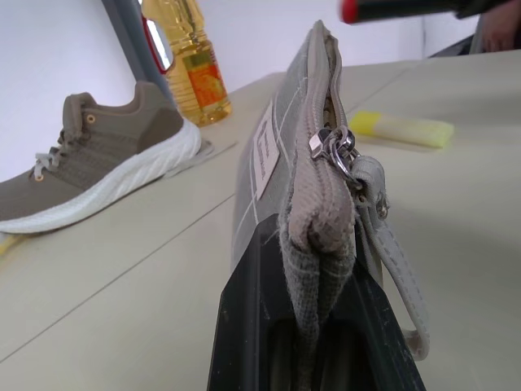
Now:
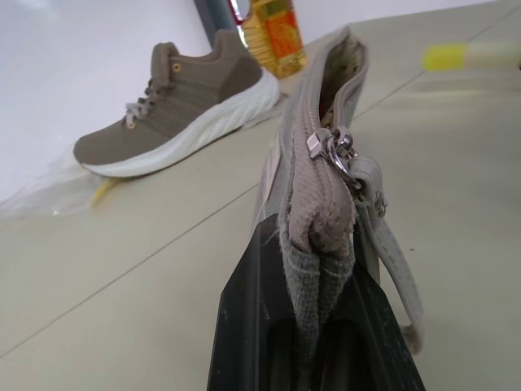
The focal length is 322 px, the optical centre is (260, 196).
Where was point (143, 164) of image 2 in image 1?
[54, 219]
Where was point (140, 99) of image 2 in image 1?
[52, 149]
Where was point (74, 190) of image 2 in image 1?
out of view
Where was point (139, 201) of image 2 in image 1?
[46, 260]
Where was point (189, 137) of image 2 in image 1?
[106, 188]
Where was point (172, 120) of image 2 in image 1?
[87, 171]
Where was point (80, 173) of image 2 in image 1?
out of view
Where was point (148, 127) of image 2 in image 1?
[59, 179]
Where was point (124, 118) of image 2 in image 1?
[32, 170]
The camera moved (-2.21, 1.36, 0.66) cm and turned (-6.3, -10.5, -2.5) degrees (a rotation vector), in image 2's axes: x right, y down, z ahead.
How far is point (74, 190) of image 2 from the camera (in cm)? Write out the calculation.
Match in image 1: out of view, so can't triangulate
Estimated depth ≈ 41.4 cm
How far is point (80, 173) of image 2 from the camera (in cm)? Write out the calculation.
Match in image 1: out of view, so can't triangulate
Estimated depth ≈ 43.2 cm
